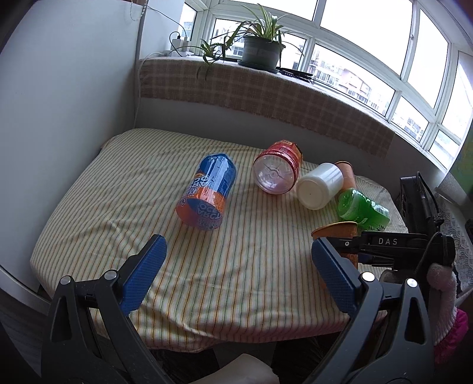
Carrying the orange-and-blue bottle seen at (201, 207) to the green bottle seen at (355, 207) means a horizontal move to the right in the frame.
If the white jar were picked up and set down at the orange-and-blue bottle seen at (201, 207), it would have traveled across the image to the left.
